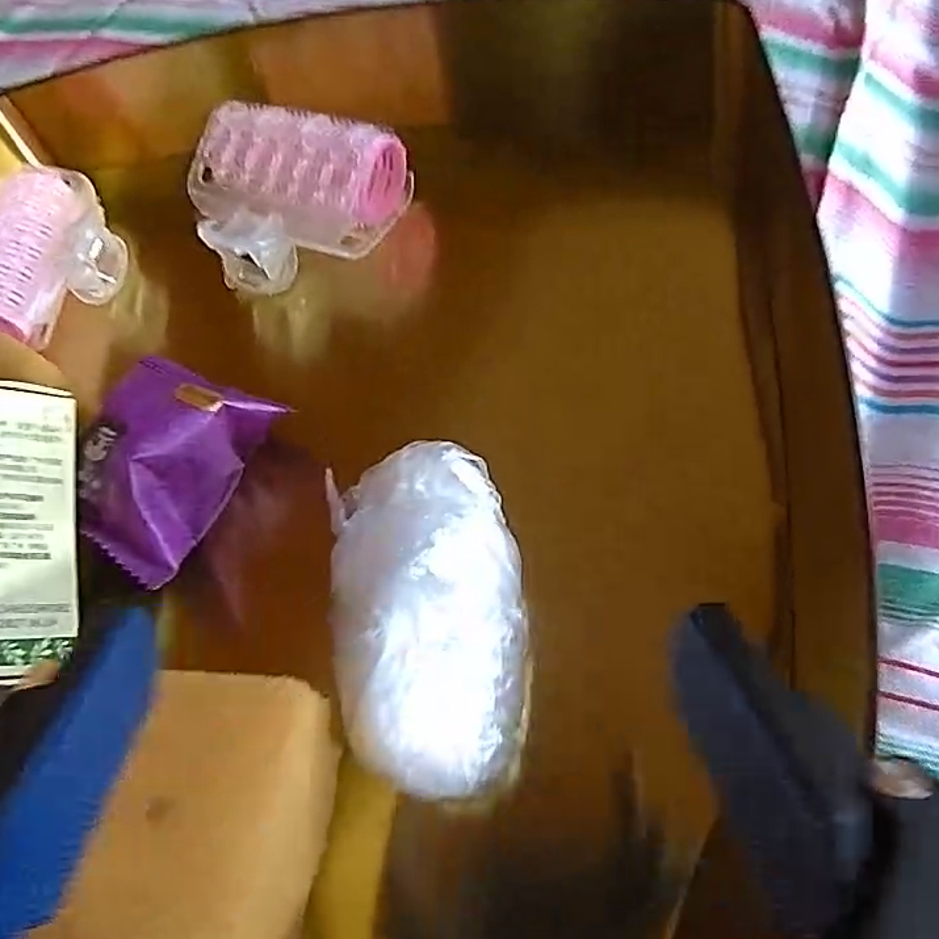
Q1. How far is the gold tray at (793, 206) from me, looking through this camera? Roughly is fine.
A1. 17 cm

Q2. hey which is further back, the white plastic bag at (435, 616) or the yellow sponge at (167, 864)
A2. the white plastic bag

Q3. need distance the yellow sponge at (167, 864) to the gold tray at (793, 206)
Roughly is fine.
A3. 19 cm

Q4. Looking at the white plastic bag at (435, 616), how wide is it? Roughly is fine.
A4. 4 cm

